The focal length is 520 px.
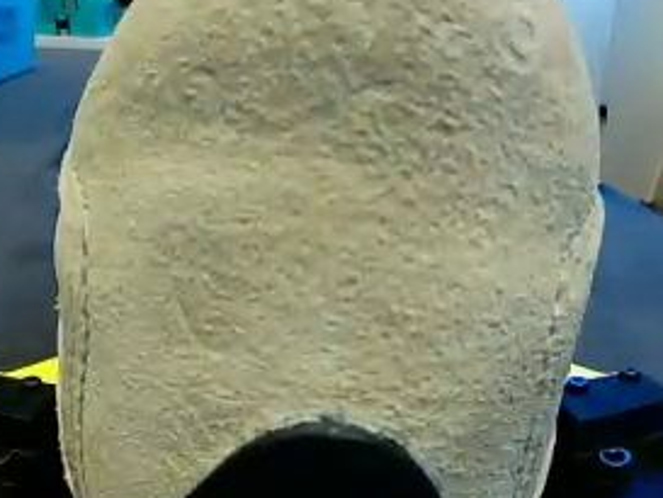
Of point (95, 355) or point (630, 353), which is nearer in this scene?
point (95, 355)

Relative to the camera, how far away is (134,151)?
0.055m

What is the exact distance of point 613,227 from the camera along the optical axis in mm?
339

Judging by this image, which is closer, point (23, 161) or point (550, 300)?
point (550, 300)

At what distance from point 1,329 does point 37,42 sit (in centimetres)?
180.2

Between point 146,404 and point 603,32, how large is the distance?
274.2cm

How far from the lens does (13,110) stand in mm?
403

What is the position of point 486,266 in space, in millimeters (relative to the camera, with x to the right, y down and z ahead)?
(17, 2, 56)

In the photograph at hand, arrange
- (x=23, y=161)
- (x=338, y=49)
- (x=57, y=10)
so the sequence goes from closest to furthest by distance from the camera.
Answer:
(x=338, y=49), (x=23, y=161), (x=57, y=10)

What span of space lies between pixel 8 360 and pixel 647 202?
3361mm

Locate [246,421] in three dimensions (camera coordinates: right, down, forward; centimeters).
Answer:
(-0.9, 1.9, 5.2)

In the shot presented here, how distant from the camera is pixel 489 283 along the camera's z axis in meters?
0.056

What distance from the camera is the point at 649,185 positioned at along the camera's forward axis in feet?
8.916

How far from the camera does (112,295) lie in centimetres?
5.5

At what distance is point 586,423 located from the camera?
0.072m

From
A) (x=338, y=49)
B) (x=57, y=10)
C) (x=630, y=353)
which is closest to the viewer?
(x=338, y=49)

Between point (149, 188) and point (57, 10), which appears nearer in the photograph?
point (149, 188)

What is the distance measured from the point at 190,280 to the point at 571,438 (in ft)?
0.204

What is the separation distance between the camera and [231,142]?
0.054m

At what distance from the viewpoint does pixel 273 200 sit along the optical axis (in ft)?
0.177

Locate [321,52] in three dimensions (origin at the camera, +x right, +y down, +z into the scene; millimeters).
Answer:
(-1, -20, 50)

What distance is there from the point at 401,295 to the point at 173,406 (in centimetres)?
2.8
